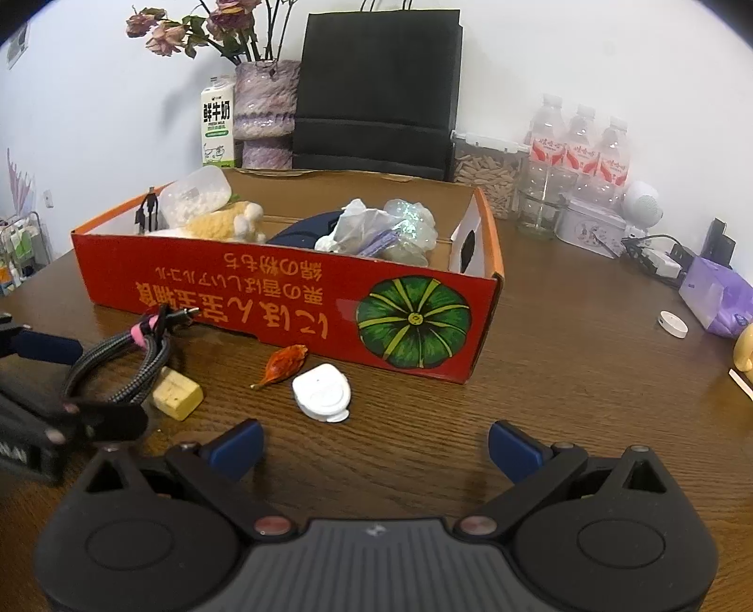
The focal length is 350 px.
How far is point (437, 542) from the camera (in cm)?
5.1
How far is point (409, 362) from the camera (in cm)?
20.1
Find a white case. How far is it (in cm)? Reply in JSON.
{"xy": [323, 390], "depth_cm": 17.6}
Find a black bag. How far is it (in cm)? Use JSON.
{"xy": [377, 89], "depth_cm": 43.5}
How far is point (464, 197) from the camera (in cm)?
34.7
